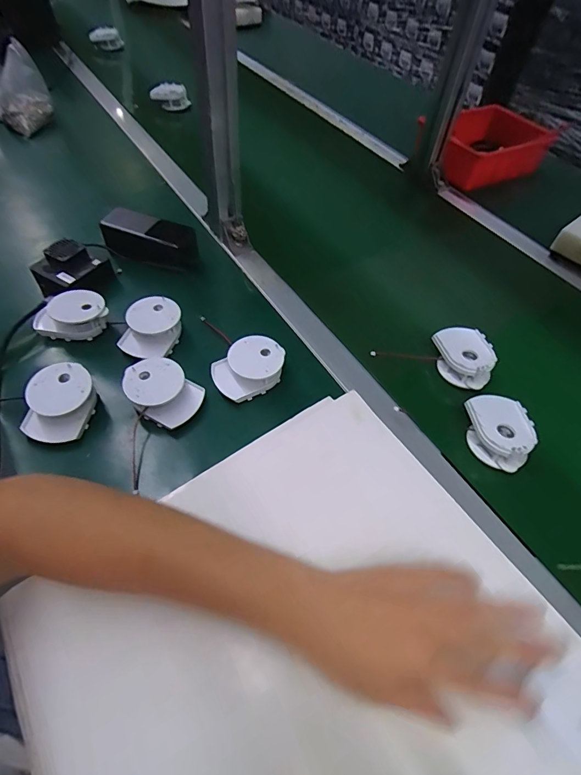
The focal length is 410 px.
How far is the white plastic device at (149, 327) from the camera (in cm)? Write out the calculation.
Opposite edges: (118, 340), (178, 340)
Physical size: about 7.5 cm
Apparent size = 178 - 118 = 60 px
Distance = focal length * physical size / apparent size = 410 * 7.5 / 60 = 51.2 cm
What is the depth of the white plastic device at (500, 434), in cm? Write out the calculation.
Opposite edges: (501, 396), (502, 471)
Physical size: about 8.3 cm
Apparent size = sqrt((502 - 501)^2 + (471 - 396)^2) = 75 px
Distance = focal length * physical size / apparent size = 410 * 8.3 / 75 = 45.4 cm
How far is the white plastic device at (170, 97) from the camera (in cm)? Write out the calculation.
Opposite edges: (149, 97), (188, 97)
Physical size: about 8.7 cm
Apparent size = 188 - 149 = 39 px
Distance = focal length * physical size / apparent size = 410 * 8.7 / 39 = 91.5 cm
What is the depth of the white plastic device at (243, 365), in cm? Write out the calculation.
Opposite edges: (223, 395), (277, 342)
Physical size: about 8.9 cm
Apparent size = sqrt((277 - 223)^2 + (395 - 342)^2) = 76 px
Distance = focal length * physical size / apparent size = 410 * 8.9 / 76 = 48.0 cm
